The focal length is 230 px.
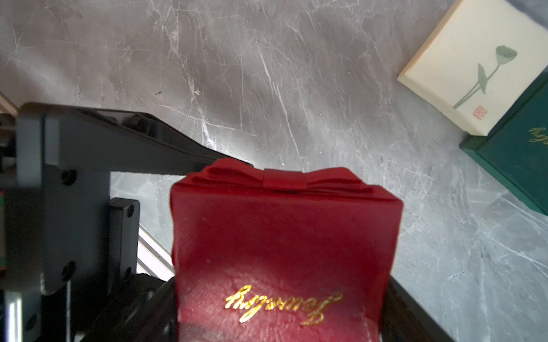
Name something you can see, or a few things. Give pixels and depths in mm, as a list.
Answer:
- lid (279, 234): 83 mm

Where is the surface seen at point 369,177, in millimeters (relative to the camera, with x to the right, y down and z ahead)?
(110, 6, 259)

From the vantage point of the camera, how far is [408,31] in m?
0.225

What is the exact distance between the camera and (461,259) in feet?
0.836

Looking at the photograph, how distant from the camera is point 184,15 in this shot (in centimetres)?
27.0

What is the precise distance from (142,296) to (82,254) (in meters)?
0.044

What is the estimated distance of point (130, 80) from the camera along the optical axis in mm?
300

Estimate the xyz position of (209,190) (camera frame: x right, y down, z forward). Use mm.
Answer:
(-23, 6, 82)

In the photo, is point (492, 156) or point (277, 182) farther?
point (492, 156)

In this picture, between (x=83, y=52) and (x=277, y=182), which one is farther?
(x=83, y=52)

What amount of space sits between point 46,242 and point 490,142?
0.999ft

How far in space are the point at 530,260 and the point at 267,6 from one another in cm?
38.4

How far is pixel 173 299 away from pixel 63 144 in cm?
6.7

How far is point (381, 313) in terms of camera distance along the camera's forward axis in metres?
0.088

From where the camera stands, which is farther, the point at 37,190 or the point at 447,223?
the point at 447,223

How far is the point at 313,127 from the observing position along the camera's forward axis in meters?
0.263

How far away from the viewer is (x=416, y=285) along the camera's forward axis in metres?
0.271

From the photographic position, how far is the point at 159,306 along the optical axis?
0.263 feet
